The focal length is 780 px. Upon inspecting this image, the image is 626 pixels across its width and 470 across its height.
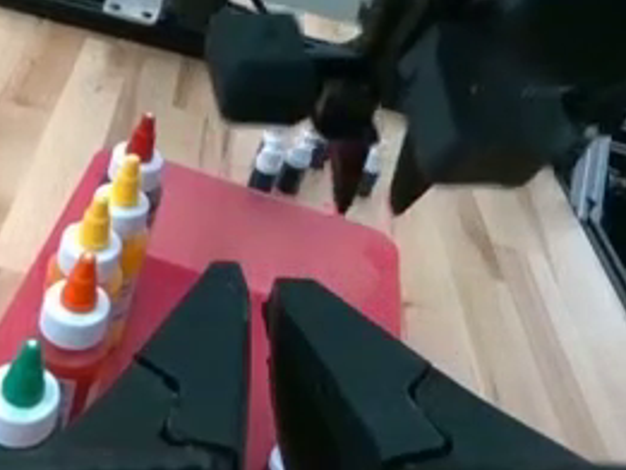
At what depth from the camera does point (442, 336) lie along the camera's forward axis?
0.526 metres

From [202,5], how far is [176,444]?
663mm

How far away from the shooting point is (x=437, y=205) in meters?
0.652

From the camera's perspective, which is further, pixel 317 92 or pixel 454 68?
pixel 317 92

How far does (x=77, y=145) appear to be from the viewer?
54.7cm

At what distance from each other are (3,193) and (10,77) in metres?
0.145

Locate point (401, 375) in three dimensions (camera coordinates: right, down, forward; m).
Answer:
(0.008, 0.013, 0.076)

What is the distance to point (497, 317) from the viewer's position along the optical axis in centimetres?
56.3

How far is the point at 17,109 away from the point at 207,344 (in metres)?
0.532

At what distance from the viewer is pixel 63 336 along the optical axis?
30.3 centimetres

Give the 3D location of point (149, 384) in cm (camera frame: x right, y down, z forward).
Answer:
(-1.5, 1.3, 6.9)

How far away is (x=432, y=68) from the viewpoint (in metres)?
0.302

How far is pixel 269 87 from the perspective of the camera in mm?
313

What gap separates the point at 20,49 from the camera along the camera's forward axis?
0.622m

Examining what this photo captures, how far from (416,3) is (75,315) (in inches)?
7.16

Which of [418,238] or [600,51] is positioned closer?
[600,51]

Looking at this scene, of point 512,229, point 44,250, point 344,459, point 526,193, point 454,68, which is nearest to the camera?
point 344,459
